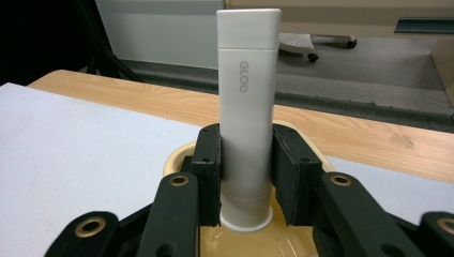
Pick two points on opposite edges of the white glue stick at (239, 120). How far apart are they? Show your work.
Physical size ≈ 1.9 cm
Opposite edges: (220, 120), (272, 120)
Size in the image = 272 - 220 = 52 px
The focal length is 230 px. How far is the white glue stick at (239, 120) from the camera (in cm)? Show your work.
Distance = focal length * physical size / size in the image = 230 * 1.9 / 52 = 8.4 cm
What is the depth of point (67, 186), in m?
0.264
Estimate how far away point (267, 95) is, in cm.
8.2
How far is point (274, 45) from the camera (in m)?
0.076
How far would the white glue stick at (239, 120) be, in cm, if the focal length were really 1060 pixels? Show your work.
Distance = focal length * physical size / size in the image = 1060 * 1.9 / 52 = 38.7 cm
